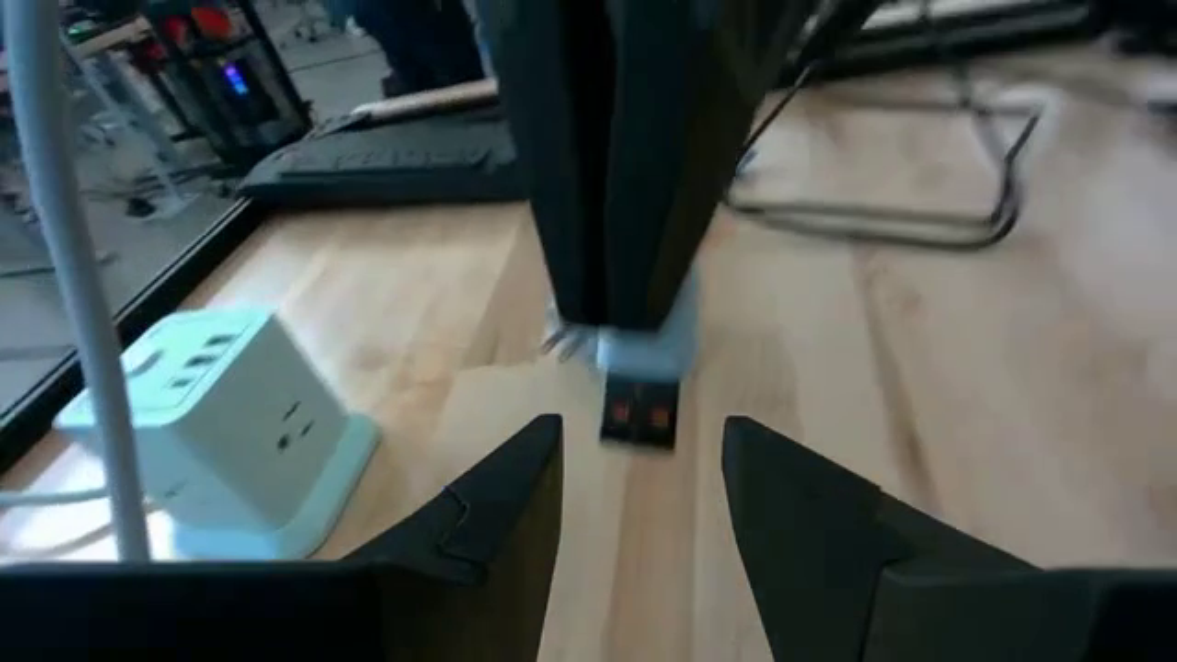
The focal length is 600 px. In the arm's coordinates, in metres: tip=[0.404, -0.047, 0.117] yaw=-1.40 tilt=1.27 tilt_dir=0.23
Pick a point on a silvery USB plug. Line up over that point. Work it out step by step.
Silvery USB plug: at (640, 377)
Spot straight below the gripper: (647, 440)
Offset right in the image ≈ 0.002 m
Offset up in the image ≈ -0.002 m
Image right, in the arm's axes = (cos(yaw), sin(yaw)) = (cos(-1.40), sin(-1.40)) = (0.170, -0.985)
Image up, in the arm's axes = (-sin(yaw), cos(yaw)) = (0.985, 0.170)
Move = offset right × image right + offset up × image up = 0.002 × (0.170, -0.985) + (-0.002) × (0.985, 0.170) = (-0.002, -0.002) m
Target = tip + move = (0.404, -0.047) + (-0.002, -0.002) = (0.402, -0.049) m
Distance to move = √((-0.002)² + (-0.002)²) = 0.003 m
Lined up before moving (within 0.02 m)? 0.003 < 0.02, so yes
